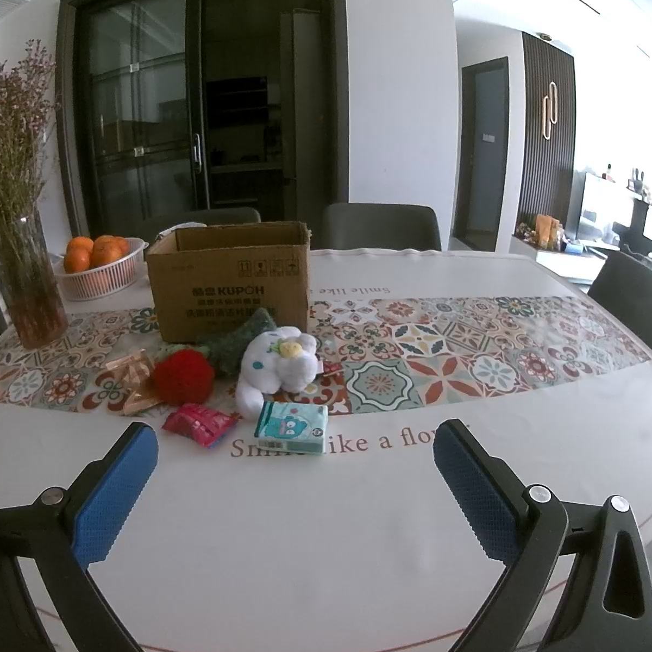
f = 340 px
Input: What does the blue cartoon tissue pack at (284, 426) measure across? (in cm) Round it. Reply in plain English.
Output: The width of the blue cartoon tissue pack at (284, 426) is 7 cm.
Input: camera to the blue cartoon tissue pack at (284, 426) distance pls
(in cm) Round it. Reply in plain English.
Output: From where the picture was taken, the blue cartoon tissue pack at (284, 426) is about 33 cm away.
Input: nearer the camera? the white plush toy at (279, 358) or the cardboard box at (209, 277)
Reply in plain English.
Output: Out of the white plush toy at (279, 358) and the cardboard box at (209, 277), closest to the camera is the white plush toy.
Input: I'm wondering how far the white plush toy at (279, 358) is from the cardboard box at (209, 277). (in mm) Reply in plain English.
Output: The estimated distance from the white plush toy at (279, 358) to the cardboard box at (209, 277) is 159 mm.
